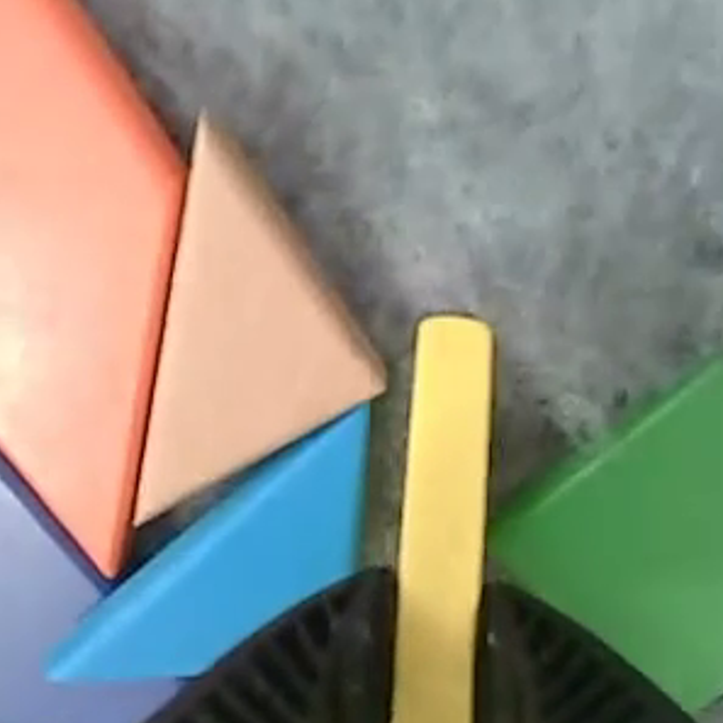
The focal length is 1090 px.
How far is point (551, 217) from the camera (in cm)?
12.2
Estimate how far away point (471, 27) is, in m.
0.12
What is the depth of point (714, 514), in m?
0.13
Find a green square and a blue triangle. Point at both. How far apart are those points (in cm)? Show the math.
Green square: at (692, 534), depth: about 13.0 cm
Blue triangle: at (234, 575), depth: about 12.8 cm
Gap across the image: about 5.4 cm
Depth gap = 13.0 - 12.8 = 0.2 cm
Total distance = sqrt(gap across the image^2 + depth gap^2) = sqrt(5.4^2 + 0.2^2) = 5.4 cm
